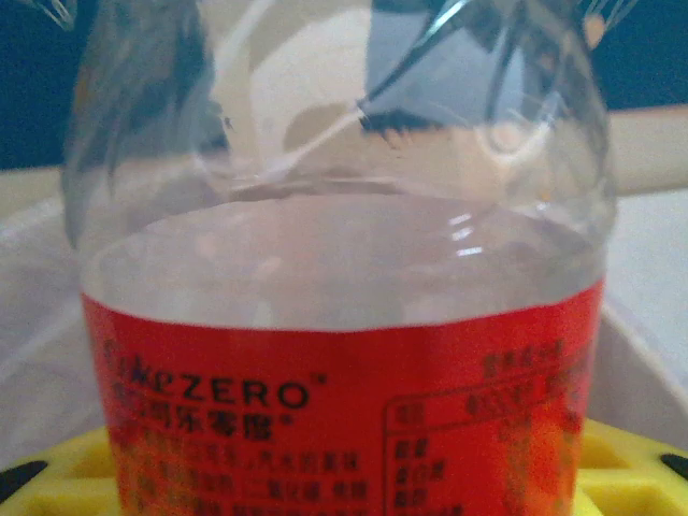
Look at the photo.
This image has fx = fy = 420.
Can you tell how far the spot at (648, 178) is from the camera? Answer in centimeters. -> 55.6 centimeters
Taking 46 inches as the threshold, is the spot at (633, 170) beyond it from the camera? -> no
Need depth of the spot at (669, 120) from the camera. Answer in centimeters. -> 46.6 centimeters
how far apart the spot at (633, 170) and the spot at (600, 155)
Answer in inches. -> 3.1 inches
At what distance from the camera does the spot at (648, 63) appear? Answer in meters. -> 0.393 meters
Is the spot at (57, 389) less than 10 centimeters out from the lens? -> no
